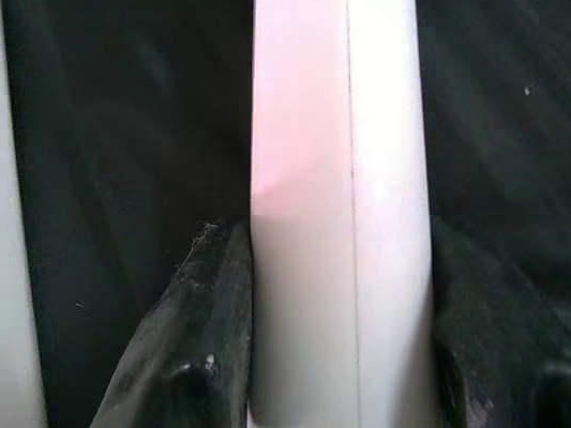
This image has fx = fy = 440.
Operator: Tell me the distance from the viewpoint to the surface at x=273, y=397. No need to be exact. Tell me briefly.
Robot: In camera coordinates, the surface at x=273, y=397 has a depth of 8 cm.
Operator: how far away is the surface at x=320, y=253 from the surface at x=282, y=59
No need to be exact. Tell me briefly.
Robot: The distance of the surface at x=282, y=59 from the surface at x=320, y=253 is about 4 cm.
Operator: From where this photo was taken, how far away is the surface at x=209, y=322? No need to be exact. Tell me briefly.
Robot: The surface at x=209, y=322 appears at a camera distance of 6 cm.
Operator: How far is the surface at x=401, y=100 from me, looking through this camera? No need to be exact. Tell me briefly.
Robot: Seen from the camera, the surface at x=401, y=100 lies at a depth of 8 cm.
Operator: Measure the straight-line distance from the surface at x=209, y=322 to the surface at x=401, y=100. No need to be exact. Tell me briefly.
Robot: From the surface at x=209, y=322 to the surface at x=401, y=100 it is 5 cm.
